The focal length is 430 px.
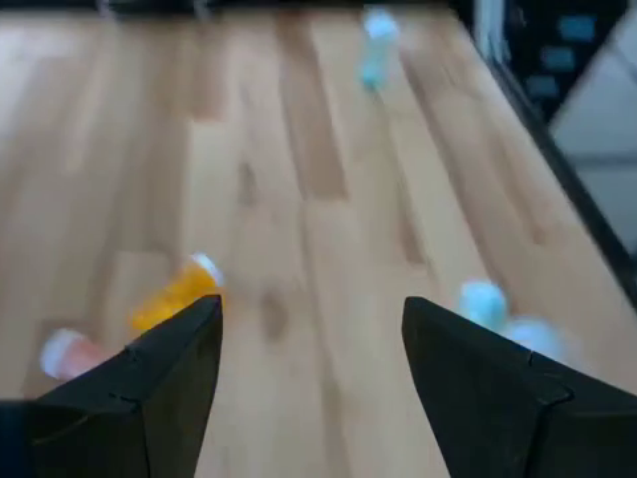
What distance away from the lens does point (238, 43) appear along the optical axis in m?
0.47

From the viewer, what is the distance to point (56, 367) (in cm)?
23.3

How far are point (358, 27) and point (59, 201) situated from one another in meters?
0.39

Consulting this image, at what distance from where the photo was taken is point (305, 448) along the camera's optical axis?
0.800 feet

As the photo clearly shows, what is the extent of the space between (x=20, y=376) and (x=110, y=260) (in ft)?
0.30

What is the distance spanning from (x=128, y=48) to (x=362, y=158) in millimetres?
288

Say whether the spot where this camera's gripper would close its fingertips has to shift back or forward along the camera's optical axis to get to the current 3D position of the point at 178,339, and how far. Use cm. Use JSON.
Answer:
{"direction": "back", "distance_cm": 3.3}

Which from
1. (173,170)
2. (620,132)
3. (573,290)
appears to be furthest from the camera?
(620,132)

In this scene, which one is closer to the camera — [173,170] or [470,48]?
[173,170]

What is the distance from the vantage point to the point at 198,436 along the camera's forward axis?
0.08 metres

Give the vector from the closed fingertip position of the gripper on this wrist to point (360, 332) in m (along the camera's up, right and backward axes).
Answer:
(-0.042, 0.027, -0.178)

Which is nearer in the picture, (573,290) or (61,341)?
(61,341)

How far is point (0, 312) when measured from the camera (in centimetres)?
26.6

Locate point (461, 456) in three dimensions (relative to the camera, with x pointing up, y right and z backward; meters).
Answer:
(-0.041, 0.027, -0.083)

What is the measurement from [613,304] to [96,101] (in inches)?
18.28

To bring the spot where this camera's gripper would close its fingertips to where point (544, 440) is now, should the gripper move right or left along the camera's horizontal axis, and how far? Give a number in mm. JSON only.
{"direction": "right", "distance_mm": 31}

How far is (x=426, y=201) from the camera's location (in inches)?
14.22

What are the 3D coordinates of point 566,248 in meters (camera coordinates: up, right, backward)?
(-0.008, 0.190, -0.347)

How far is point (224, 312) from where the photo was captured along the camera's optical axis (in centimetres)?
28.5

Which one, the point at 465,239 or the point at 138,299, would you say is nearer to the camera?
the point at 138,299

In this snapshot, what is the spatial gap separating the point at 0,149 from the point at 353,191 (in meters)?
0.31

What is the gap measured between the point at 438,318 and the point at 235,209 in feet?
0.86

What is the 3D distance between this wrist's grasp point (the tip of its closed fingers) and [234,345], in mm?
179

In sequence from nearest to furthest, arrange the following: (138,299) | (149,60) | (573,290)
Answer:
1. (138,299)
2. (573,290)
3. (149,60)

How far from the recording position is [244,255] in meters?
0.31

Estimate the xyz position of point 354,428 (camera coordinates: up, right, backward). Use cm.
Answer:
(-11.1, 2.1, -25.3)

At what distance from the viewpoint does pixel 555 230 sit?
0.36m
